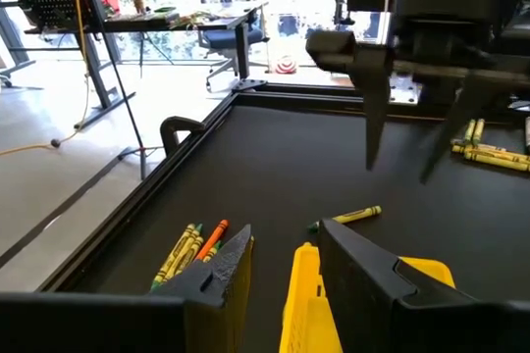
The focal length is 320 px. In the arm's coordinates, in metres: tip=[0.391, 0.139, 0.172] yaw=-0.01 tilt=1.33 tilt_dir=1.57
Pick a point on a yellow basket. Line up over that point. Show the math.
Yellow basket: at (309, 332)
Spot straight below the gripper: below the picture
Gap right in the picture ≈ 0.028 m
Gap up in the picture ≈ 0.065 m
Picture right, in the arm's axes = (cos(yaw), sin(yaw)) = (cos(-0.01), sin(-0.01)) = (1.000, -0.010)
Picture up, in the arm's axes = (-sin(yaw), cos(yaw)) = (0.010, 1.000)
Move = gap right × picture right + gap up × picture up = 0.028 × (1.000, -0.010) + 0.065 × (0.010, 1.000) = (0.029, 0.065) m
New position = tip + move = (0.391, 0.139) + (0.029, 0.065) = (0.420, 0.204) m
Distance to move = √(0.029² + 0.065²) = 0.071 m
Already lined up (within 0.02 m)? 0.071 ≥ 0.02, so no
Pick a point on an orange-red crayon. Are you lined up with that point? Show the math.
Orange-red crayon: at (218, 231)
Spot straight below the gripper: below the picture
Gap right in the picture ≈ -0.055 m
Gap up in the picture ≈ 0.181 m
Picture right, in the arm's axes = (cos(yaw), sin(yaw)) = (cos(-0.01), sin(-0.01)) = (1.000, -0.010)
Picture up, in the arm's axes = (-sin(yaw), cos(yaw)) = (0.010, 1.000)
Move = gap right × picture right + gap up × picture up = -0.055 × (1.000, -0.010) + 0.181 × (0.010, 1.000) = (-0.053, 0.182) m
New position = tip + move = (0.391, 0.139) + (-0.053, 0.182) = (0.338, 0.321) m
Distance to move = √((-0.053)² + 0.182²) = 0.190 m
Lined up (within 0.02 m)? 0.190 ≥ 0.02, so no
